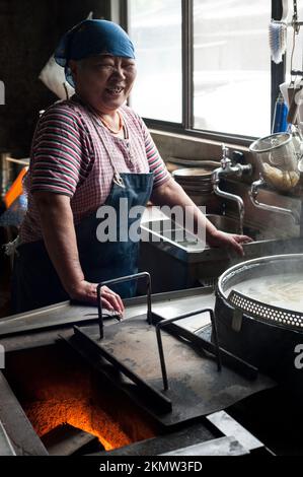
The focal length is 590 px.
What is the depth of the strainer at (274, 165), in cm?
267.8
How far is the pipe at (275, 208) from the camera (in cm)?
292.0
